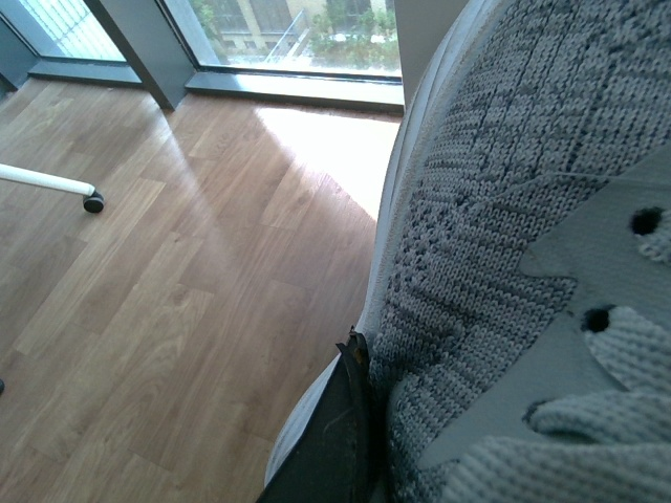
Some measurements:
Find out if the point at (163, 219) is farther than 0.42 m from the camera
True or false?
True
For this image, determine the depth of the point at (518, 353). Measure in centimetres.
Close to 6.9 cm.
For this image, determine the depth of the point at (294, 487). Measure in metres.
Depth: 0.061 m.
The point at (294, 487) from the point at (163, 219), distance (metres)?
They're about 1.073 m apart.
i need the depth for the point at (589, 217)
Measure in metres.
Roughly 0.067 m.
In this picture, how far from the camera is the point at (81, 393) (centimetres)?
Looks like 81.8 cm.
